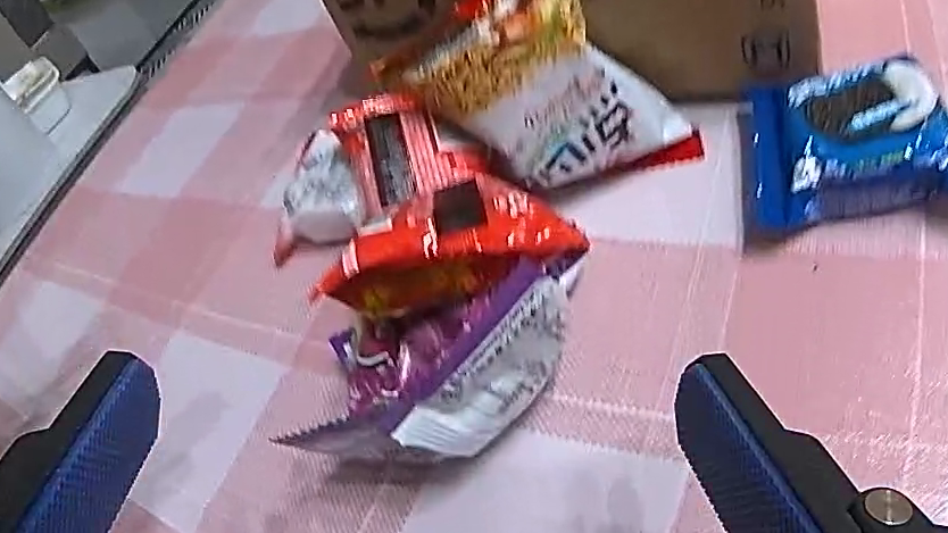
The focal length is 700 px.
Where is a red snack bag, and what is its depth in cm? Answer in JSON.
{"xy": [457, 240], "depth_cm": 19.9}
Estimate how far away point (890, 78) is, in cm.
21.1
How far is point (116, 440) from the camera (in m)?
0.091
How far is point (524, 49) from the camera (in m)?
0.242
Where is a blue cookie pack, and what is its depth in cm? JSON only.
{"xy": [862, 142], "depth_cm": 20.3}
